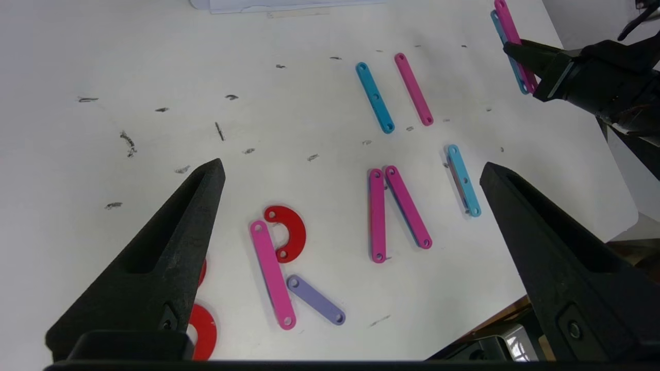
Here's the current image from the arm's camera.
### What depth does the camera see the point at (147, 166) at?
37.9 centimeters

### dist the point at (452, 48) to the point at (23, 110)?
62.8 centimeters

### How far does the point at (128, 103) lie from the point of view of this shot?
38.8 centimeters

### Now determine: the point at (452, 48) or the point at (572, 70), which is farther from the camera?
The point at (452, 48)

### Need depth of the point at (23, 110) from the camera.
35.0 centimeters

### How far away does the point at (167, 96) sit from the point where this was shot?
40.5 centimeters

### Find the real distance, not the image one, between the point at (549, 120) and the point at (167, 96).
67.9 centimeters

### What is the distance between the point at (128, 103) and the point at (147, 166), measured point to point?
7.9 centimeters

